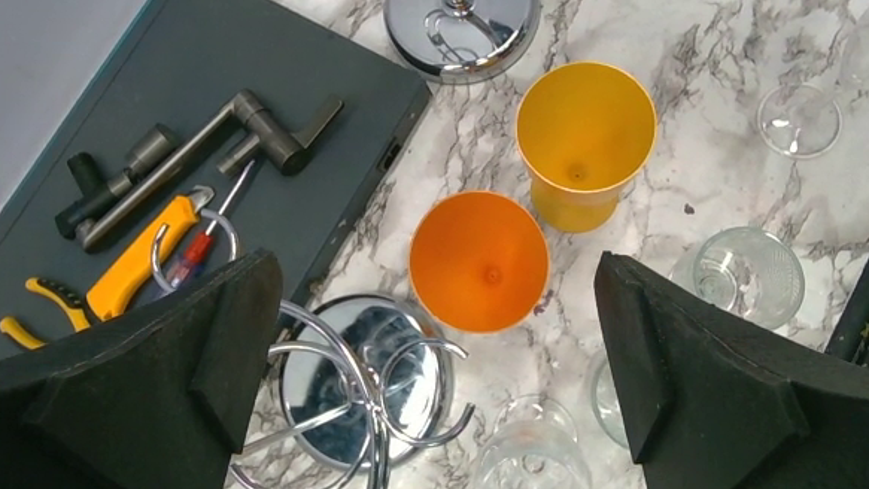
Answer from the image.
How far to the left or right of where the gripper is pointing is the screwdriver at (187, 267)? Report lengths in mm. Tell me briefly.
My estimate is 220 millimetres left.

